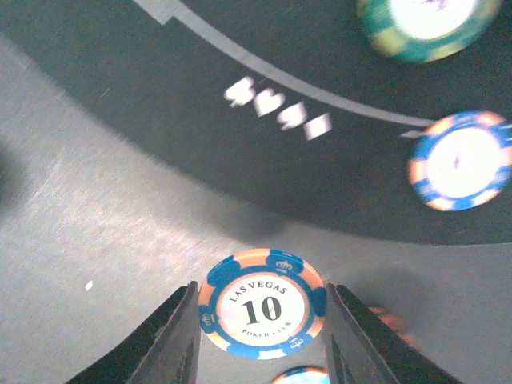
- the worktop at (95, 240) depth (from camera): 13.4 centimeters.
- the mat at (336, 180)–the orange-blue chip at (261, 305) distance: 6.2 centimeters.
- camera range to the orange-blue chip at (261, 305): 8.9 centimeters.
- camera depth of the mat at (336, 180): 12.8 centimeters.
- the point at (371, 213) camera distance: 13.2 centimeters.
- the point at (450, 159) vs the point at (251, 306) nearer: The point at (251, 306).
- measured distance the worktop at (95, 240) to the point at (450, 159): 15.0 centimeters.
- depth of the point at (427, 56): 10.3 centimeters.
